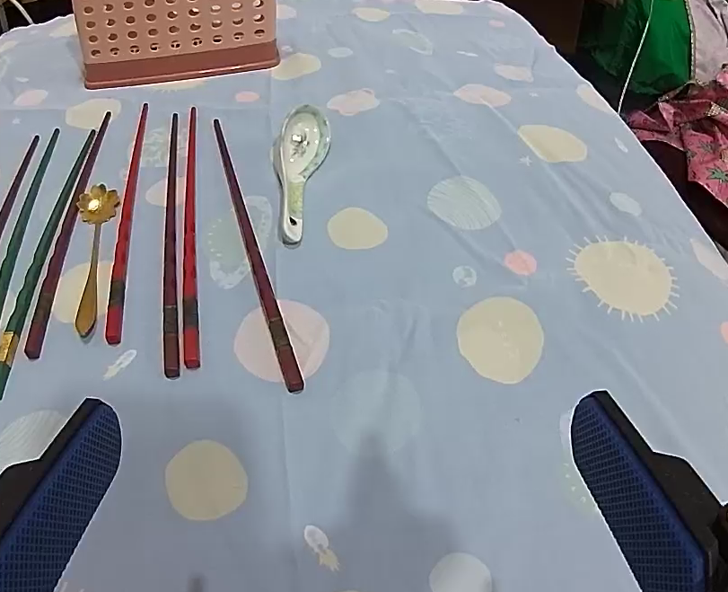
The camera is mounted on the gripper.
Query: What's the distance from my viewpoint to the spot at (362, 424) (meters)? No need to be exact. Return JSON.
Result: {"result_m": 0.24}
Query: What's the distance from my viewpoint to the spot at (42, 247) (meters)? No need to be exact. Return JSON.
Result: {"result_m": 0.30}
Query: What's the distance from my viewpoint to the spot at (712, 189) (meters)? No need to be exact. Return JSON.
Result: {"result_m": 0.81}
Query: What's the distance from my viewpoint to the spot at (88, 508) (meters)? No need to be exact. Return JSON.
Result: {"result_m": 0.09}
